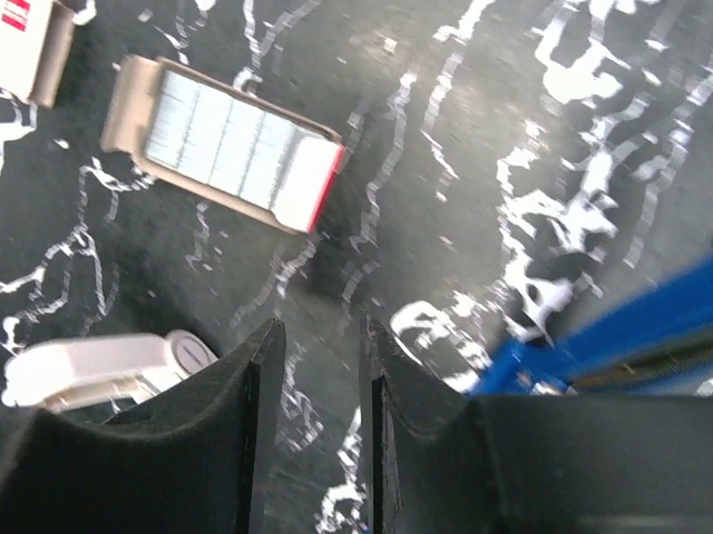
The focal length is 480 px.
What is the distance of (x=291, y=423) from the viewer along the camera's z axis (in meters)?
0.228

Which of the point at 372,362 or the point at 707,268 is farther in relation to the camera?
the point at 707,268

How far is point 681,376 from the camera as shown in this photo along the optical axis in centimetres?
14.8

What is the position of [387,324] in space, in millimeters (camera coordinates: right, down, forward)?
(13, 25, 209)

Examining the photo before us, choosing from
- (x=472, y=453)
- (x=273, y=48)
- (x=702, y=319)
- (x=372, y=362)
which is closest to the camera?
(x=472, y=453)

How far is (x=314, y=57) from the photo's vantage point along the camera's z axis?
0.583 feet

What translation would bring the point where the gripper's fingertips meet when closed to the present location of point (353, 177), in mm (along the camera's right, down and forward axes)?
(11, -54, 42)

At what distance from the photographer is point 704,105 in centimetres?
17.6

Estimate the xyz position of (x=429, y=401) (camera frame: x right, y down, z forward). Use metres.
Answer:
(0.012, 0.023, 0.081)

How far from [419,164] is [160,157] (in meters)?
0.100

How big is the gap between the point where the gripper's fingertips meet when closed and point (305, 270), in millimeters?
58

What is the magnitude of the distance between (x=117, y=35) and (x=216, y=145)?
55 millimetres

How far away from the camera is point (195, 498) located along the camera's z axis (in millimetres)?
58

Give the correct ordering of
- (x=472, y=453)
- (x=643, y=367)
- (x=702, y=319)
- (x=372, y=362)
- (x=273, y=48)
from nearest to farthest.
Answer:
(x=472, y=453) → (x=372, y=362) → (x=702, y=319) → (x=643, y=367) → (x=273, y=48)

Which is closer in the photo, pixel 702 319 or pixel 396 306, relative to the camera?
pixel 702 319

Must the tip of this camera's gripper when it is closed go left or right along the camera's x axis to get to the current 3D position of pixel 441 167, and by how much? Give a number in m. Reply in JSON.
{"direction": "right", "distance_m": 0.045}

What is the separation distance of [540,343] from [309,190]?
0.387ft

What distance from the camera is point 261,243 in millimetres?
201

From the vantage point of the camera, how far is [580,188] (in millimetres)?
187

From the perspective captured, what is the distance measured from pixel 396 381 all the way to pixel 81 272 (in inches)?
6.90

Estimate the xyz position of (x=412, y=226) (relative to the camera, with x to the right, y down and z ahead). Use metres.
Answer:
(0.023, -0.016, 0.195)

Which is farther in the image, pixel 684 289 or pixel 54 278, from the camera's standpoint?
pixel 54 278

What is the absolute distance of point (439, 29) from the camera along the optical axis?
0.567 feet

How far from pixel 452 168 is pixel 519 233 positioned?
3.8 centimetres

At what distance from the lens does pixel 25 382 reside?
147 millimetres

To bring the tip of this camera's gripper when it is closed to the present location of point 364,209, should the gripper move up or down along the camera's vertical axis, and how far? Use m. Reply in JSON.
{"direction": "up", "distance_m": 0.042}

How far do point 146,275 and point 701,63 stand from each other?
0.229 metres
